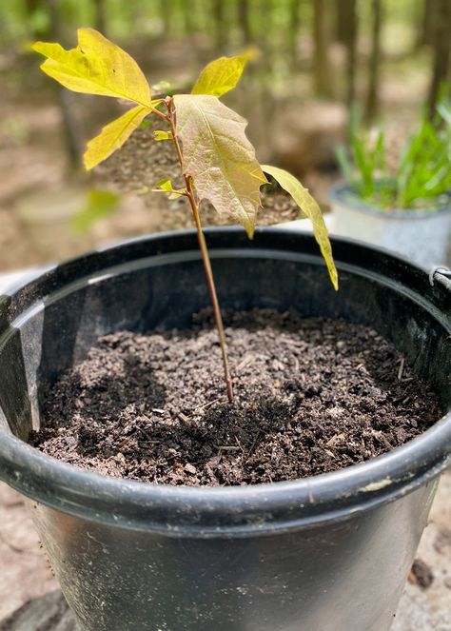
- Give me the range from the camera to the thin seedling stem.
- 57.2 centimeters
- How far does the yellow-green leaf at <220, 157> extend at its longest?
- 8.2 centimeters
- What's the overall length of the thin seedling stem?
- 18.7 centimeters
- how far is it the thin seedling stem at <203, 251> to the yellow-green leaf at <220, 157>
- 9.1 centimeters
